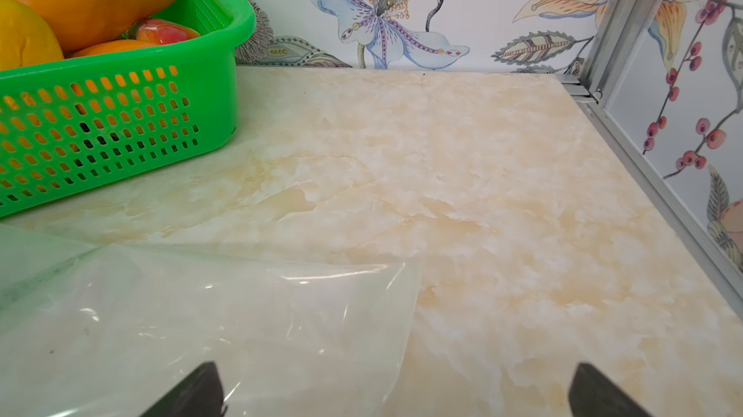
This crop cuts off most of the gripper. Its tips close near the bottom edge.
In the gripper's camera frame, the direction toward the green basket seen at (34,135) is up.
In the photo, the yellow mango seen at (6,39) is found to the left of the gripper.
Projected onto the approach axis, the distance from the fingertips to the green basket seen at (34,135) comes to 13 cm.
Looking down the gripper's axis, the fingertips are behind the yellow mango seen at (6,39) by 17 cm.
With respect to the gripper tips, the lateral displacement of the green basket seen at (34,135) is 22 cm left.
